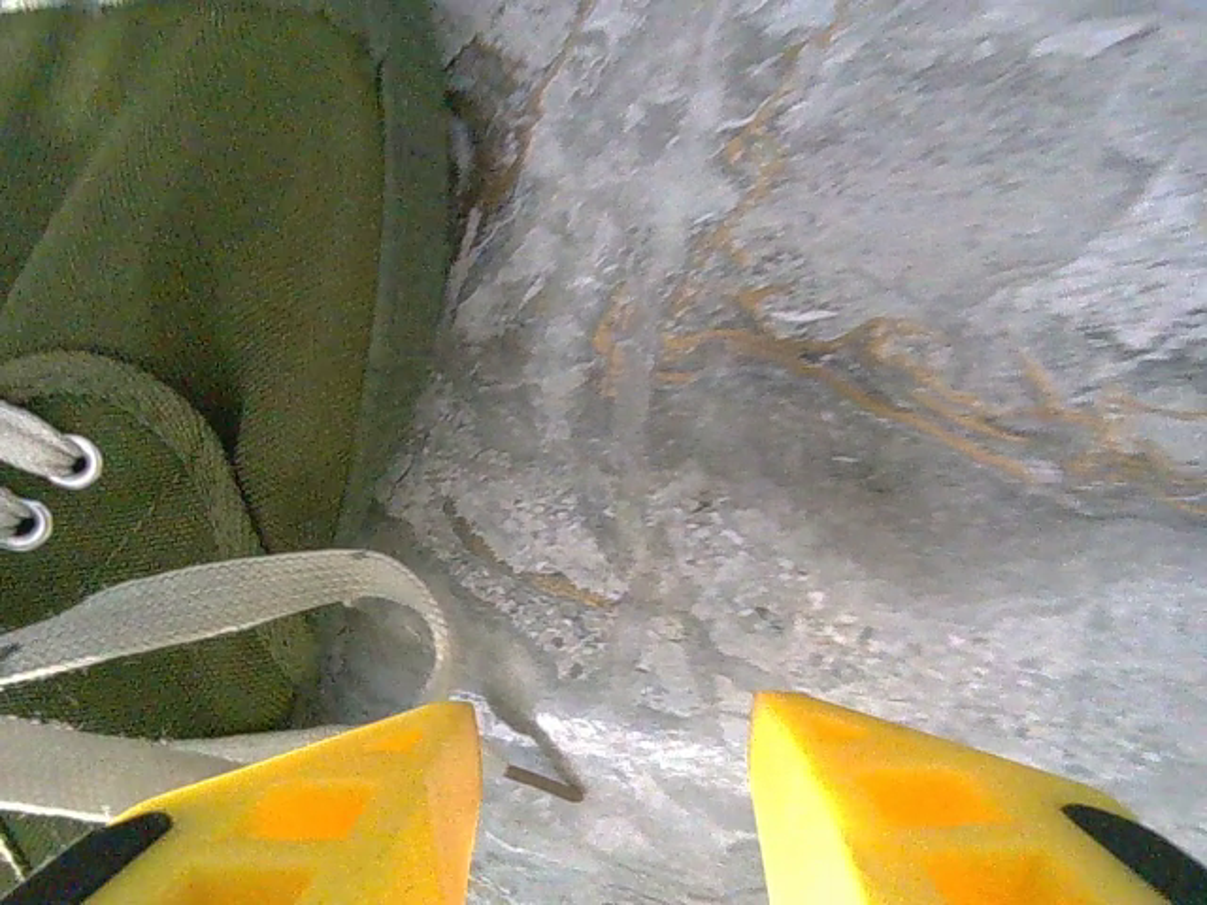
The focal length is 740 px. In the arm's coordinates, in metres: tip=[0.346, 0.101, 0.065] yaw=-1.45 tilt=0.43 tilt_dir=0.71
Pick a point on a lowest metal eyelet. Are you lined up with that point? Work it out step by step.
Lowest metal eyelet: pixel (34, 526)
Where the gripper would land: (675, 617)
Error right in the image: about -0.089 m
Error up in the image: about 0.025 m
Image right, in the arm's axes = (cos(yaw), sin(yaw)) = (cos(-1.45), sin(-1.45)) = (0.121, -0.993)
Image up, in the arm's axes = (-sin(yaw), cos(yaw)) = (0.993, 0.121)
Move = error right * image right + error up * image up = -0.089 * (0.121, -0.993) + 0.025 * (0.993, 0.121) = (0.014, 0.091) m
Target = tip + move = (0.346, 0.101) + (0.014, 0.091) = (0.360, 0.192) m
Length of the move = sqrt(0.014^2 + 0.091^2) = 0.092 m
Lined up (within 0.02 m)? 0.092 >= 0.02, so no
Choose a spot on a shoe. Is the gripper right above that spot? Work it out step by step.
Shoe: pixel (223, 264)
Where the gripper would land: (675, 617)
Error right in the image: about -0.065 m
Error up in the image: about 0.064 m
Image right, in the arm's axes = (cos(yaw), sin(yaw)) = (cos(-1.45), sin(-1.45)) = (0.121, -0.993)
Image up, in the arm's axes = (-sin(yaw), cos(yaw)) = (0.993, 0.121)
Move = error right * image right + error up * image up = -0.065 * (0.121, -0.993) + 0.064 * (0.993, 0.121) = (0.056, 0.072) m
Target = tip + move = (0.346, 0.101) + (0.056, 0.072) = (0.402, 0.173) m
Length of the move = sqrt(0.056^2 + 0.072^2) = 0.091 m
Lined up (within 0.02 m)? 0.091 >= 0.02, so no
